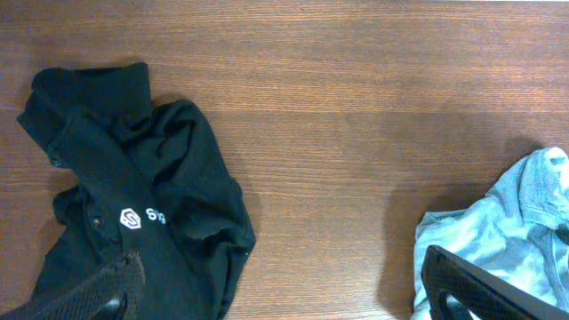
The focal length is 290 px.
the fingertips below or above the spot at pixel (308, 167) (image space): below
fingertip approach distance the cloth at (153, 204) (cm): 16.7
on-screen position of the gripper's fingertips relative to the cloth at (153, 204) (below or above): below
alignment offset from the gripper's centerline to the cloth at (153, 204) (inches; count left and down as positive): (5.2, 3.7)
